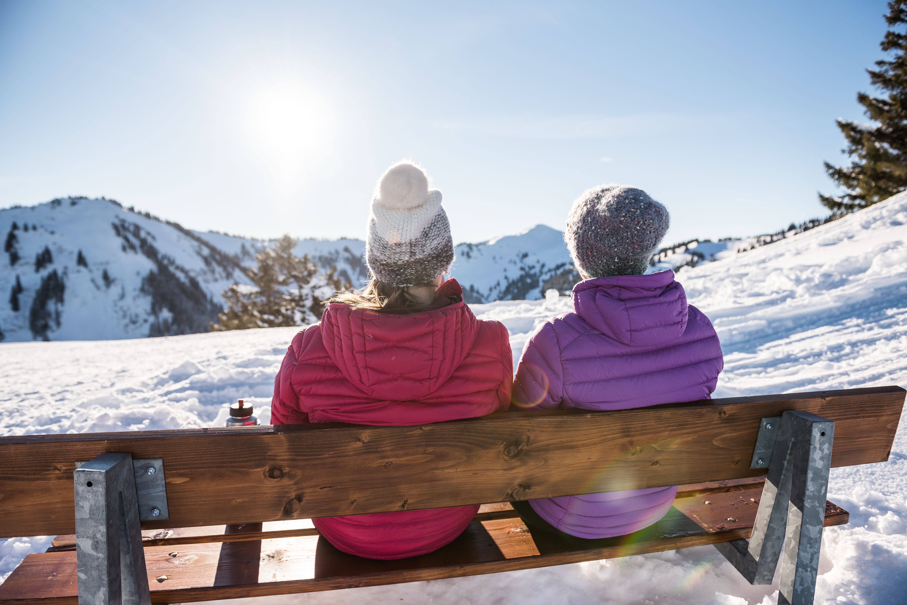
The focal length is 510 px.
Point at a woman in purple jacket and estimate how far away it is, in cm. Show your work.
Pixel: (616, 350)
Endpoints: (597, 535), (632, 187)
Span in pixels = √((632 − 597)² + (535 − 187)²) = 350 px
Real span ≈ 80.8 cm
Depth = focal length × real span ÷ span in pixels = 510 × 80.8 ÷ 350 = 117.7 cm
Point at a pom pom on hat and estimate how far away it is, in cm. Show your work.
Pixel: (402, 187)
Endpoints: (375, 198), (427, 177)
Span in pixels = √((427 − 375)² + (198 − 177)²) = 56 px
Real span ≈ 12.5 cm
Depth = focal length × real span ÷ span in pixels = 510 × 12.5 ÷ 56 = 113.8 cm
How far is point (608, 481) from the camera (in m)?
1.06
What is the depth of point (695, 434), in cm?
106.8
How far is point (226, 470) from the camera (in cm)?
90.5
